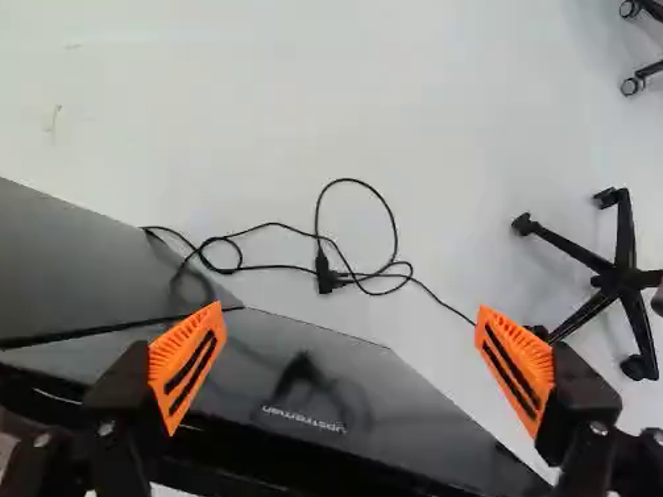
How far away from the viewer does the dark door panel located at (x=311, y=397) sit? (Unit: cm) 31.5 centimeters.
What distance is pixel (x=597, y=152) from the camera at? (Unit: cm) 112.7 centimeters.
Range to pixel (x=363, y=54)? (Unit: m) 1.157 meters.
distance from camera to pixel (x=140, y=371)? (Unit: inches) 5.1 inches.
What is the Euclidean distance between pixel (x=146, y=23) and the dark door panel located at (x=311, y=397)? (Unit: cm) 141.9 centimeters.
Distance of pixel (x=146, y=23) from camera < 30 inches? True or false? False.
